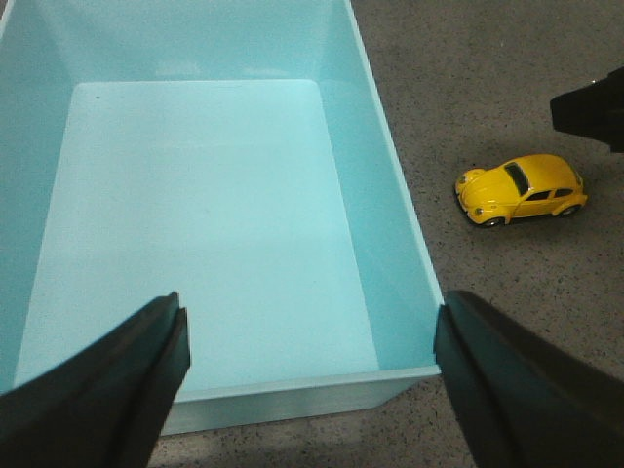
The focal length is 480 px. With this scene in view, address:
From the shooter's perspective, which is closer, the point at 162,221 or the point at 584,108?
the point at 584,108

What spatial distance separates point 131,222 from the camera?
0.345 m

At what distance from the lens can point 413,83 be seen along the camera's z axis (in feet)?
1.531

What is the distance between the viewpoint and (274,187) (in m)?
0.376

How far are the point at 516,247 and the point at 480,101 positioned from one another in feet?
0.528

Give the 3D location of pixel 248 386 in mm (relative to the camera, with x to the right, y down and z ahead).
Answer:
(-27, 72, 199)

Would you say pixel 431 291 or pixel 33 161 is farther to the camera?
pixel 33 161

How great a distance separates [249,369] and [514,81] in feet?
1.249

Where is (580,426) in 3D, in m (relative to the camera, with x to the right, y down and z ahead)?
(0.036, 0.029, 0.065)

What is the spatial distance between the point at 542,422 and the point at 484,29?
532mm

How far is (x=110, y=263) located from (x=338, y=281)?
15.6cm

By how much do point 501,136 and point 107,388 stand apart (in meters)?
0.422

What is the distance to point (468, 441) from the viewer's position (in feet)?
0.322

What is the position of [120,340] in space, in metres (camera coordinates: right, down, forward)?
(-0.035, 0.023, 0.087)

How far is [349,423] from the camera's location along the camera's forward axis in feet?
0.934

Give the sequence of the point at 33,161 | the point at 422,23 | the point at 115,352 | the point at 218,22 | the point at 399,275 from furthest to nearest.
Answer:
the point at 422,23 > the point at 218,22 > the point at 33,161 > the point at 399,275 > the point at 115,352

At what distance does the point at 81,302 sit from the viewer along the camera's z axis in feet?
1.012

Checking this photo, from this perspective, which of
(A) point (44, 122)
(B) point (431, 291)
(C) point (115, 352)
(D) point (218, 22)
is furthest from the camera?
(D) point (218, 22)

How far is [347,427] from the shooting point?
283mm

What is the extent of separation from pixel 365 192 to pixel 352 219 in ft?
0.135

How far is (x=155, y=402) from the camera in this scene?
9.7 cm

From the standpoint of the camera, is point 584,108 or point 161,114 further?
point 161,114

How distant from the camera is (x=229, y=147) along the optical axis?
0.394 meters
